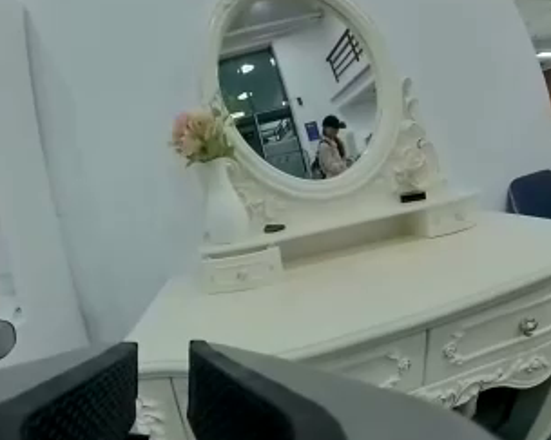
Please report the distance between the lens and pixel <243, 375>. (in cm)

8.0 cm.

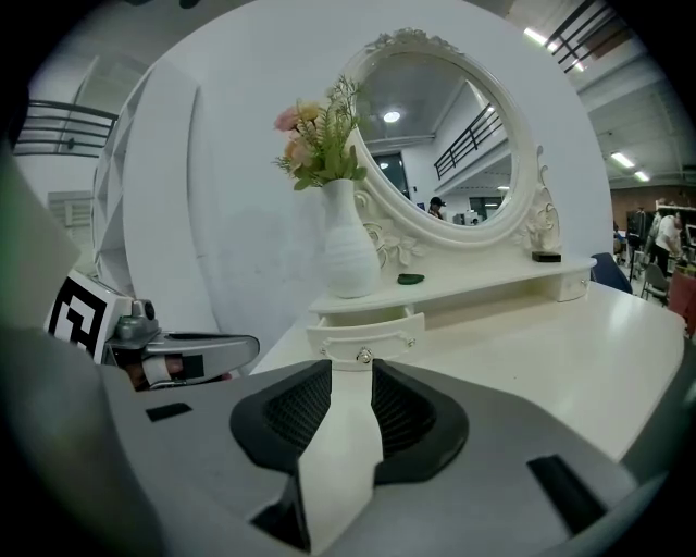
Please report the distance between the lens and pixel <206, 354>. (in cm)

9.9 cm.

